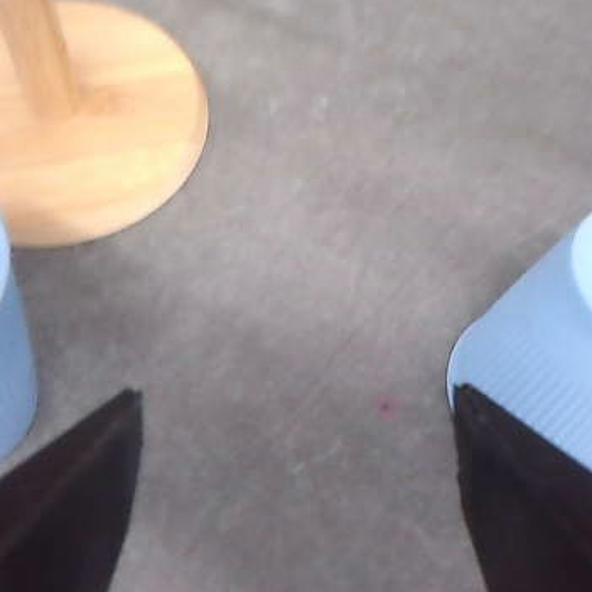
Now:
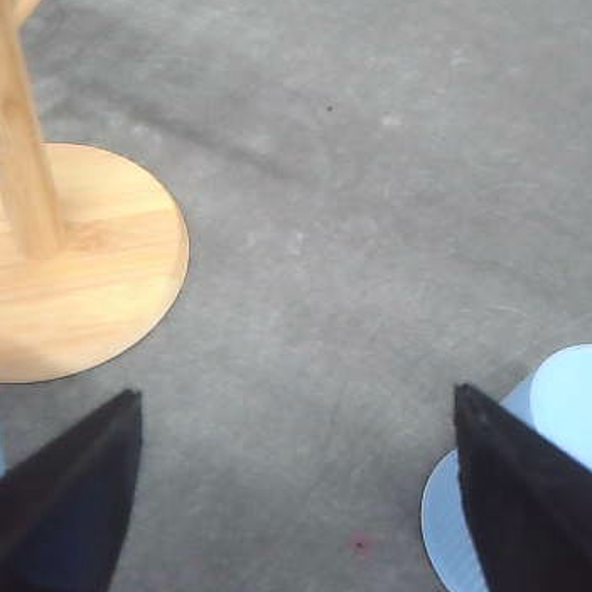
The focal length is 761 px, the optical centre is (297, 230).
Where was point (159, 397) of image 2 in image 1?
[181, 263]
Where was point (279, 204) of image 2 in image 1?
[302, 68]
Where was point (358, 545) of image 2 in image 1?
[383, 407]
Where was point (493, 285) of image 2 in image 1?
[527, 152]
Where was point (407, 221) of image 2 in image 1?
[438, 86]
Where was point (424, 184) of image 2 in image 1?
[456, 47]
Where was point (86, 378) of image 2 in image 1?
[107, 244]
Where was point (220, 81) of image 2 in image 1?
out of view
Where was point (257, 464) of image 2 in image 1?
[281, 329]
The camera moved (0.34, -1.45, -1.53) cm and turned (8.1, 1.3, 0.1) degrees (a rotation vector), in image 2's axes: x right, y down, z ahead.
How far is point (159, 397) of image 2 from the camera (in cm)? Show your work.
Match in image 1: (181, 263)
Lens distortion: small
Corrected for the turn = (181, 263) rotated by (-8.1, -1.3, -0.1) degrees = (161, 373)
Disparity in y = 373 - 397 = -24 px
Pixels from centre = 373 - 230 = 143 px
Depth = (focal length * move down - pixels from centre * move ahead) / disparity = (761 * (-1.45) - 143 * (-1.53)) / (-24) = (-1103.45 - (-218.79)) / (-24) = -884.66 / (-24) = 36.9 cm
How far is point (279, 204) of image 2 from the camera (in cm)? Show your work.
Match in image 1: (302, 68)
Lens distortion: small
Corrected for the turn = (302, 68) rotated by (-8.1, -1.3, -0.1) degrees = (285, 178)
Disparity in y = 178 - 204 = -26 px
Pixels from centre = 178 - 230 = -52 px
Depth = (focal length * move down - pixels from centre * move ahead) / disparity = (761 * (-1.45) - (-52) * (-1.53)) / (-26) = (-1103.45 - 79.56) / (-26) = -1183.01 / (-26) = 45.5 cm
